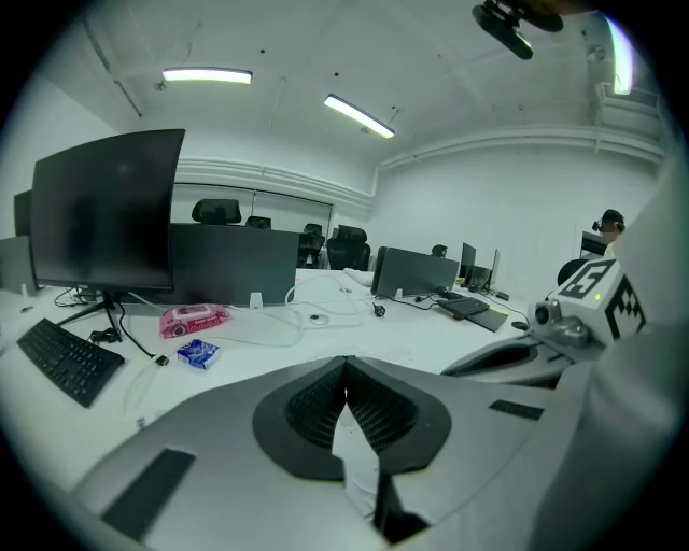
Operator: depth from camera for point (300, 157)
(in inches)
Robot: 109.6 inches
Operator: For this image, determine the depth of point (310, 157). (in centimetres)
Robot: 287.0 centimetres
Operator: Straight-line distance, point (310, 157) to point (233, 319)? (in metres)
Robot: 3.612 metres
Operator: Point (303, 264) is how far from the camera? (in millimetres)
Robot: 2912 millimetres
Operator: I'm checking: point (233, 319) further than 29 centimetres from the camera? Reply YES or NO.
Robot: YES
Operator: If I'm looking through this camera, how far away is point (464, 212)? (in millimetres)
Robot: 2158 millimetres
